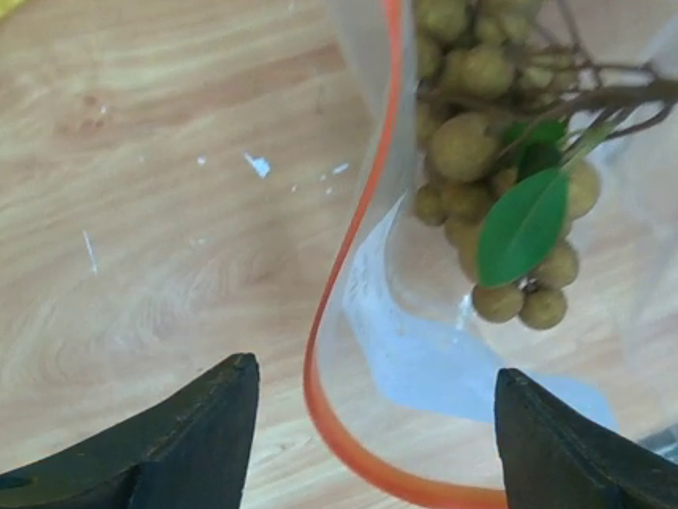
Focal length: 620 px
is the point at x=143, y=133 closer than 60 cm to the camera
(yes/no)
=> Yes.
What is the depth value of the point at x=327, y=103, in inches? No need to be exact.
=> Looks like 13 in.
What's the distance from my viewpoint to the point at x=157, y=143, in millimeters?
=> The depth is 313 mm.
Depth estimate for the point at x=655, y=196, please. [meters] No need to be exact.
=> The depth is 0.35 m.
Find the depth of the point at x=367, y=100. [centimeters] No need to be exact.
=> I'd say 33 cm.
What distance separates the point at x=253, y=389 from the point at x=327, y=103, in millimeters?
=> Just about 202 mm.
